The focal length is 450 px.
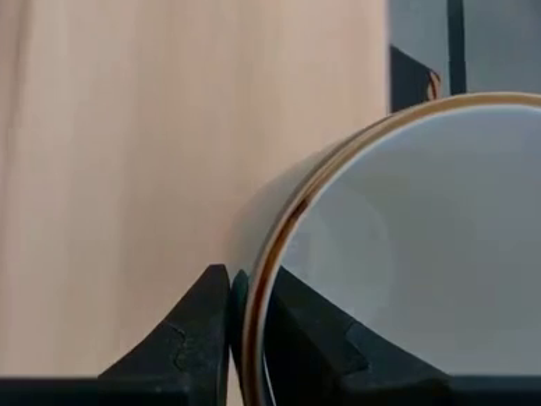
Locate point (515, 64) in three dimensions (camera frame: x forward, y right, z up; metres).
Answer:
(1.887, 0.931, 0.533)

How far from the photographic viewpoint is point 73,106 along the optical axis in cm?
20.3

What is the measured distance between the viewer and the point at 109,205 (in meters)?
0.21

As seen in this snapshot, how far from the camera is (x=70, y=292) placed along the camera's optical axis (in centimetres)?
19.4

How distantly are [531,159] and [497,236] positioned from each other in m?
0.03

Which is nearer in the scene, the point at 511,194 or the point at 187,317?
the point at 187,317

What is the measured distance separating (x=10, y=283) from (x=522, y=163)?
19.4cm

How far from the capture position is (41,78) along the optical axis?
0.20 metres

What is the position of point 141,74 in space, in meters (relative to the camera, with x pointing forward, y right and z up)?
(0.219, -0.065, 0.064)

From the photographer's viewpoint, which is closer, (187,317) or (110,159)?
(187,317)

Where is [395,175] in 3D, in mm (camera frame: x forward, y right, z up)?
(145, 37, 9)

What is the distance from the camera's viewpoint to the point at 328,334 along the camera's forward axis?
0.237ft

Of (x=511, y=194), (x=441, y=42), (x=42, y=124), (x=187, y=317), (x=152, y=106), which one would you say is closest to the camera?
(x=187, y=317)

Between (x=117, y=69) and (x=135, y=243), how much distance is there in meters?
0.09

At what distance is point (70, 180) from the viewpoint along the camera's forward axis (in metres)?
0.20

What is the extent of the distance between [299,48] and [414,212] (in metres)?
0.14

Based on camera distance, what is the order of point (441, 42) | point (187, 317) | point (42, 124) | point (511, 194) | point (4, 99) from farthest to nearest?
point (441, 42) → point (4, 99) → point (42, 124) → point (511, 194) → point (187, 317)

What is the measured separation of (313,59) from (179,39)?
7.8 centimetres

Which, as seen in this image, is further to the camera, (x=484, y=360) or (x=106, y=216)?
(x=106, y=216)

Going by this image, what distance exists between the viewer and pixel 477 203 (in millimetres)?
151

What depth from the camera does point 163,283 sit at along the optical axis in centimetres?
21.2

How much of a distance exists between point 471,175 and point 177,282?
0.444ft

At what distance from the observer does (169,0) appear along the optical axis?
22.9 centimetres
